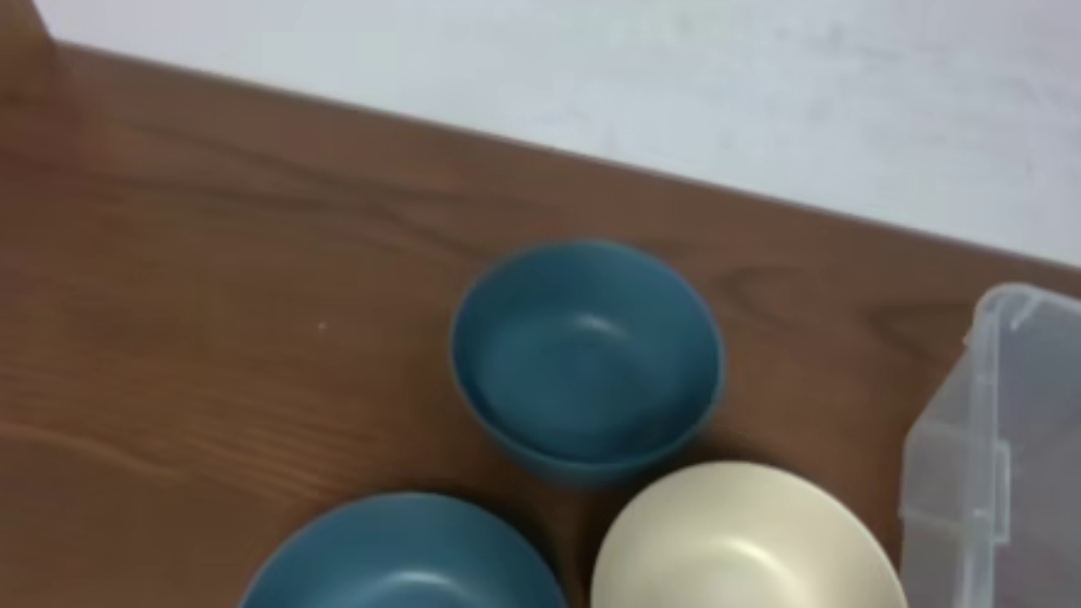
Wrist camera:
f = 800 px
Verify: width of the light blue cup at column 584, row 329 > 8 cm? Yes
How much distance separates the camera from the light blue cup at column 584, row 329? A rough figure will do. Approximately 0.56 m
